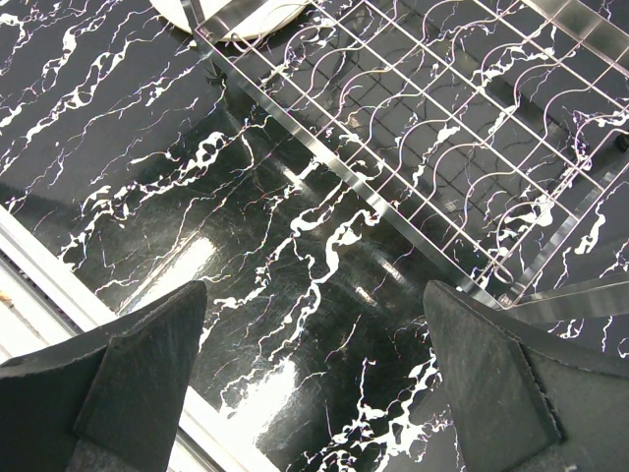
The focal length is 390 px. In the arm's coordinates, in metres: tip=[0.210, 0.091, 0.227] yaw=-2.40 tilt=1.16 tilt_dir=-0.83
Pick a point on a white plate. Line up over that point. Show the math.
White plate: pixel (280, 17)
Going straight down, the gripper lands at: (313, 327)
Offset right in the picture ≈ -0.038 m
Offset up in the picture ≈ 0.342 m
Picture right, in the arm's axes = (cos(yaw), sin(yaw)) = (cos(-2.40), sin(-2.40)) = (-0.737, -0.675)
Picture up, in the arm's axes = (-sin(yaw), cos(yaw)) = (0.675, -0.737)
Move = offset right * picture right + offset up * picture up = -0.038 * (-0.737, -0.675) + 0.342 * (0.675, -0.737) = (0.259, -0.226) m
New position = tip + move = (0.210, 0.091) + (0.259, -0.226) = (0.469, -0.135) m
Distance to move = sqrt(0.259^2 + (-0.226)^2) = 0.344 m
Already lined up (within 0.02 m)? 0.344 >= 0.02, so no
